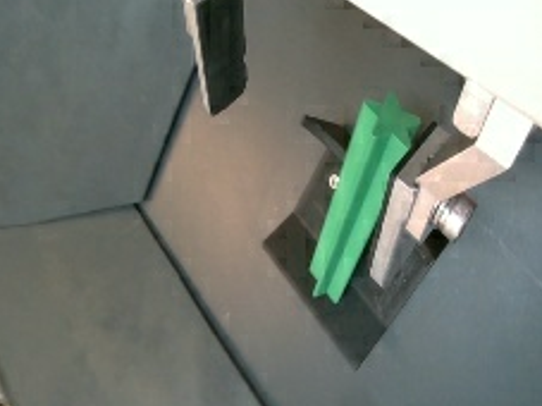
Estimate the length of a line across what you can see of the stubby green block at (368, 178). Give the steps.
Real span ≈ 15.0 cm
Opposite edges: (329, 297), (396, 98)
Apparent span = √((396 - 329)² + (297 - 98)²) = 210 px
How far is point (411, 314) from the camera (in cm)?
32.1
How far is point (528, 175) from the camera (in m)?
0.270
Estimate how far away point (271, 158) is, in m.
0.379
